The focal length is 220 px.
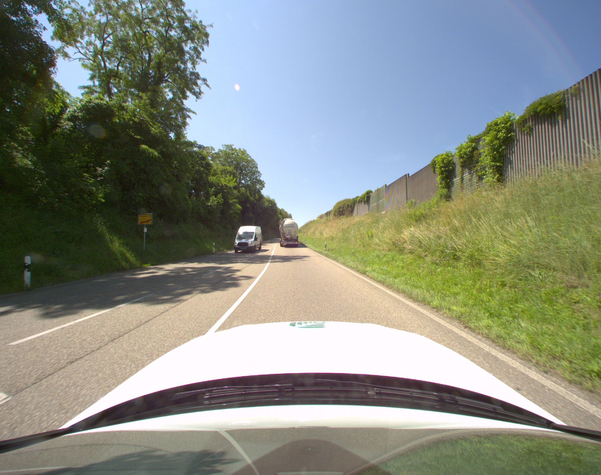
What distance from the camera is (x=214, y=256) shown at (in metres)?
19.1

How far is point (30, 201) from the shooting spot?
10.7m

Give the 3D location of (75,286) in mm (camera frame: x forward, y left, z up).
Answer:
(8066, 8207, -1794)

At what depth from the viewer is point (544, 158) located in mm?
9555

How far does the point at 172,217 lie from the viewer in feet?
68.0

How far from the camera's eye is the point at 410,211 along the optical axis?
1435 cm

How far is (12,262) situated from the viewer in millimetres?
7903

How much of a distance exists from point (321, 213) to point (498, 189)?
6418 centimetres

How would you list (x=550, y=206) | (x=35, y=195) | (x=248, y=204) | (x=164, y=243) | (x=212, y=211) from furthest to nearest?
1. (x=248, y=204)
2. (x=212, y=211)
3. (x=164, y=243)
4. (x=35, y=195)
5. (x=550, y=206)

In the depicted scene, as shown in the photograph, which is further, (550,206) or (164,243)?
(164,243)

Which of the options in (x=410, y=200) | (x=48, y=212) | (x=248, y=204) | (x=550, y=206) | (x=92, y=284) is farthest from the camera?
(x=248, y=204)

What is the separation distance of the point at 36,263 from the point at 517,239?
16104 millimetres

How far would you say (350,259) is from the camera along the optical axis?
12783 mm

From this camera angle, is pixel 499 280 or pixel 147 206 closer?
pixel 499 280

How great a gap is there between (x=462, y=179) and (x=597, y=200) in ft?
34.2

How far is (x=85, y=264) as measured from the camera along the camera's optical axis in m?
10.0

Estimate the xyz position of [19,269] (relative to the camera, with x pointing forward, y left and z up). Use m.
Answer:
(7.91, 10.04, -1.15)

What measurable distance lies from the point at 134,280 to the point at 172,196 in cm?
1174

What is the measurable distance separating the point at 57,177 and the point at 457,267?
1804 cm

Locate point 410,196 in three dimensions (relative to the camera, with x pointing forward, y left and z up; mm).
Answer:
(21275, -9978, 3723)

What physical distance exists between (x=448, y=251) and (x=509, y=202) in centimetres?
237

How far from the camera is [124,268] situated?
1162 cm
